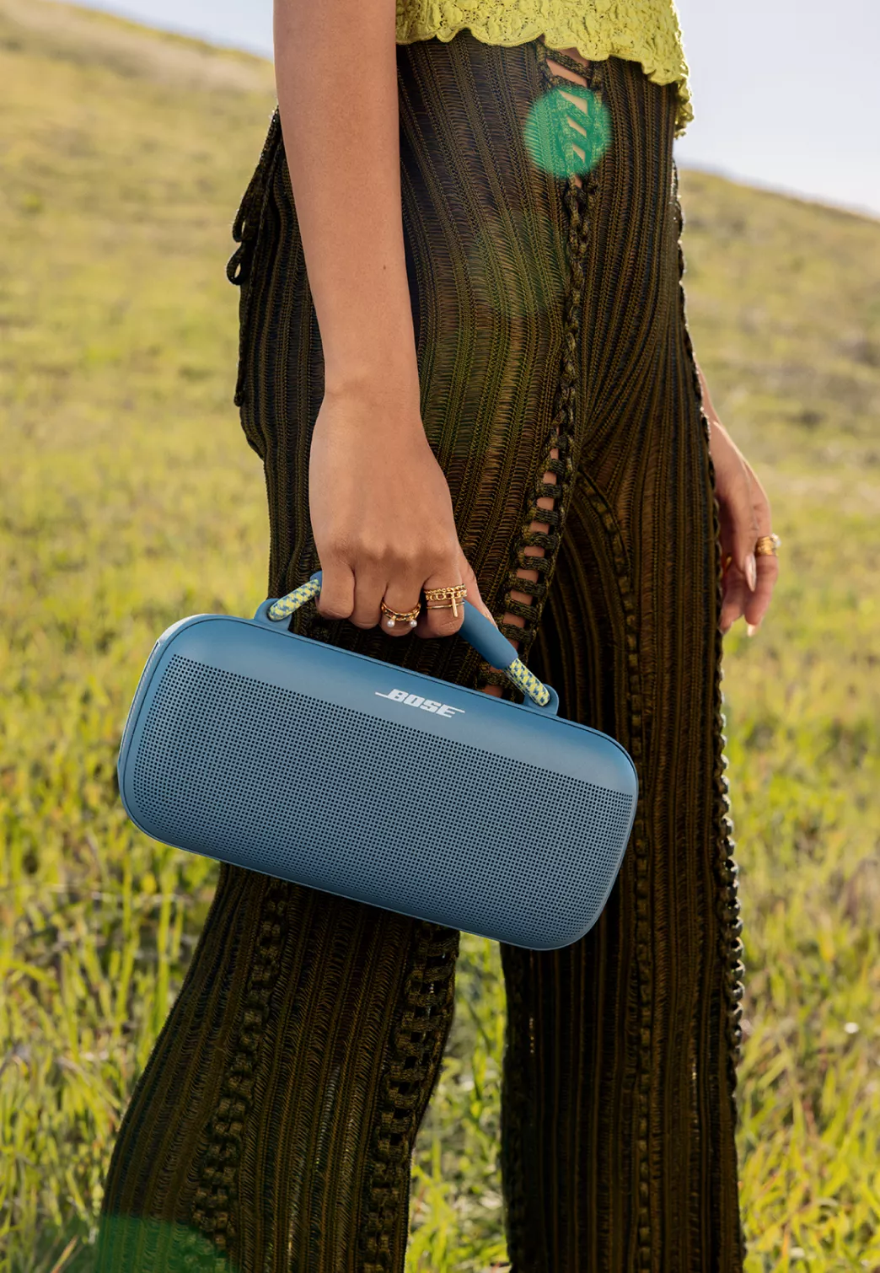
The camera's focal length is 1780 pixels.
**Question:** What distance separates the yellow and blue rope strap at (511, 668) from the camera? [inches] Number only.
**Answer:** 36.1

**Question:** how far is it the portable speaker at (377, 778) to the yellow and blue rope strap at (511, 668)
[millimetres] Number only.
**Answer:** 95

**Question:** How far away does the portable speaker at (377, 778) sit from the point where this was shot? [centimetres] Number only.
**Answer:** 87.6

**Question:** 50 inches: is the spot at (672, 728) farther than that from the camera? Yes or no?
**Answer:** no

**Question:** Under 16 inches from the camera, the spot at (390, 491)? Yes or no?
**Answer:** no

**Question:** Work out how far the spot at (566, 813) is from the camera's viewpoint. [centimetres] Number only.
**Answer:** 90.0

